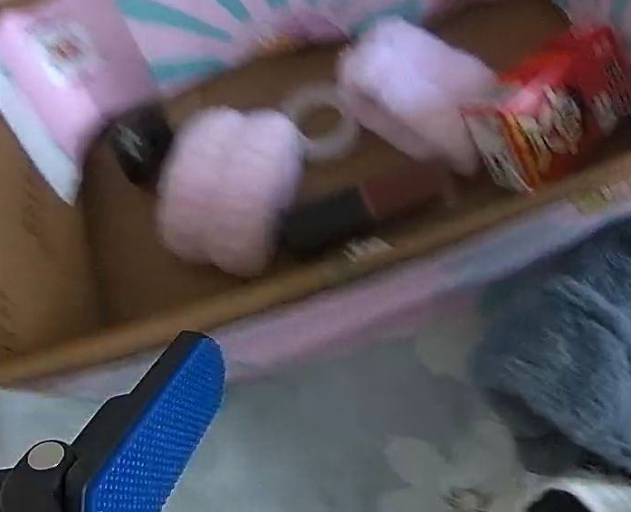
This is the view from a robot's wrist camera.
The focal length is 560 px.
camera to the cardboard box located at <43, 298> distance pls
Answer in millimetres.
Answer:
220 mm
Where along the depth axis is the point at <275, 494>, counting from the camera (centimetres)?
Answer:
24.5 cm
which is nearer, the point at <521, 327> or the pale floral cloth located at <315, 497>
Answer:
the point at <521, 327>
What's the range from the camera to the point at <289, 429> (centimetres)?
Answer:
25.3 cm
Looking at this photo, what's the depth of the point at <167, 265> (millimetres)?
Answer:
274 mm
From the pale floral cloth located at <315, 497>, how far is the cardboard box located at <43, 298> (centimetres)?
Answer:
14.7 cm
